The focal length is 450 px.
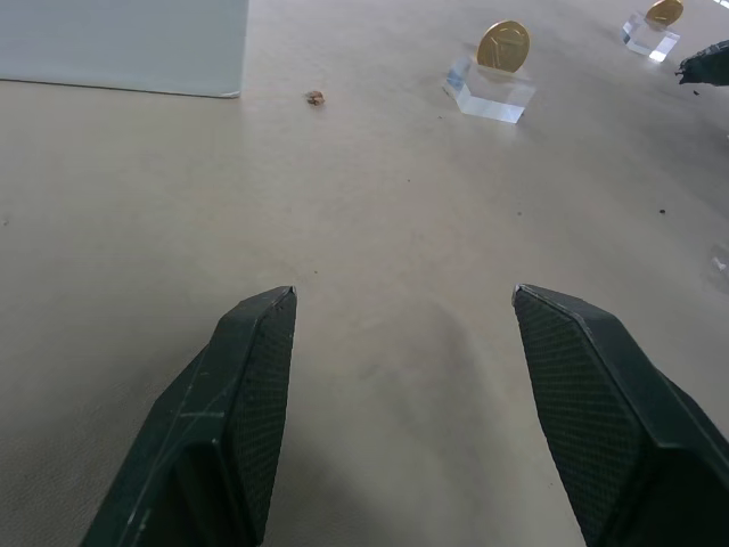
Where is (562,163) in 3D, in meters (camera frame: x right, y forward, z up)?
(0.086, 0.197, 0.049)

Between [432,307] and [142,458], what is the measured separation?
8.2cm

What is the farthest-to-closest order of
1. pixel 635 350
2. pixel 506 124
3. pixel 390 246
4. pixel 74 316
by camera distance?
pixel 506 124 → pixel 390 246 → pixel 74 316 → pixel 635 350

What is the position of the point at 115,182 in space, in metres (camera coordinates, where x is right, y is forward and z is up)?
(-0.068, 0.123, 0.025)

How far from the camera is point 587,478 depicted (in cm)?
7.3

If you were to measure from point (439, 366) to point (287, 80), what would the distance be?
130 mm

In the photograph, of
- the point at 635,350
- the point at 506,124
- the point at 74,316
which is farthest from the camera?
the point at 506,124

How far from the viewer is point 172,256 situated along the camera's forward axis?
112 mm

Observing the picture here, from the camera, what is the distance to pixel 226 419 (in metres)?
0.062

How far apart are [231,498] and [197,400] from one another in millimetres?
15

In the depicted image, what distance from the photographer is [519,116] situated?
0.211 metres

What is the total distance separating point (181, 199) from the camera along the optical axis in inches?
4.91

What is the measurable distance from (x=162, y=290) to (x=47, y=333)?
0.024 meters

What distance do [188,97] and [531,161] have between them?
13.7cm

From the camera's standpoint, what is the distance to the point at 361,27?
229mm

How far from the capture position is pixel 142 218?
0.383ft

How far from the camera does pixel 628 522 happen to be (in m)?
0.062

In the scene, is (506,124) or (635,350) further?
(506,124)

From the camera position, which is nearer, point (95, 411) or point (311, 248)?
point (95, 411)

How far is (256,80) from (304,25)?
0.203 feet

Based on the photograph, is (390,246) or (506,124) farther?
(506,124)

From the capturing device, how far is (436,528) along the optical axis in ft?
0.288

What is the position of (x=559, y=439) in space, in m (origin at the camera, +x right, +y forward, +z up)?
(0.039, 0.089, -0.033)
